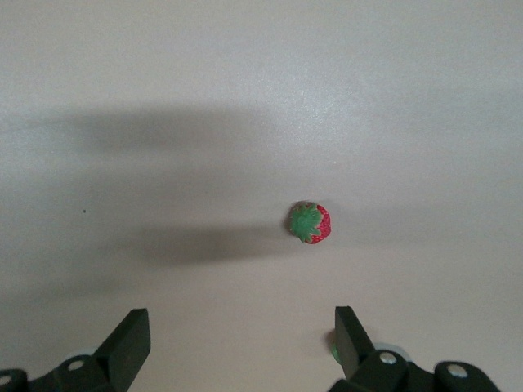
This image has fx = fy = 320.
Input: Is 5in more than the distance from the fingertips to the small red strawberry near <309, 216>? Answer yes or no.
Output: yes
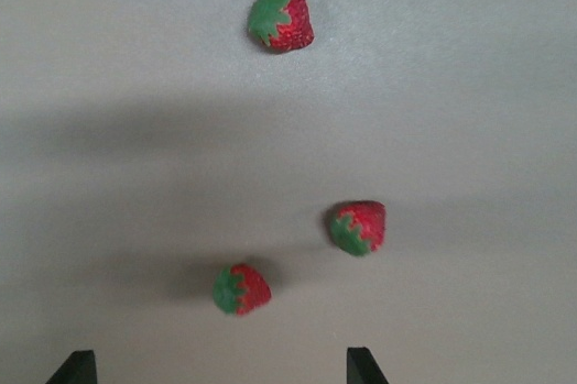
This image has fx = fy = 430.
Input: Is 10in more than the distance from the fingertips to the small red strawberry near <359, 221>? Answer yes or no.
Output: yes
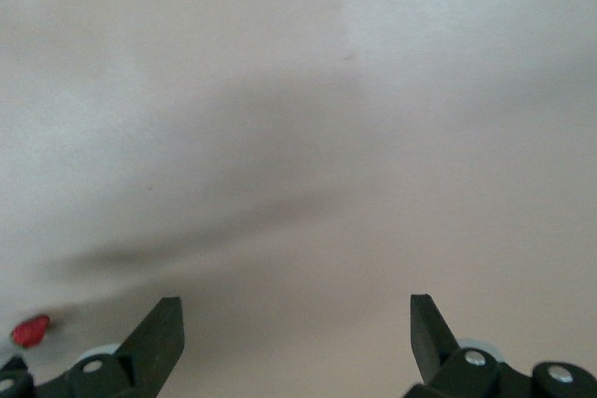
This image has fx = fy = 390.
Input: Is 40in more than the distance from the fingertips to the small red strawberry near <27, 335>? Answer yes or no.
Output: yes
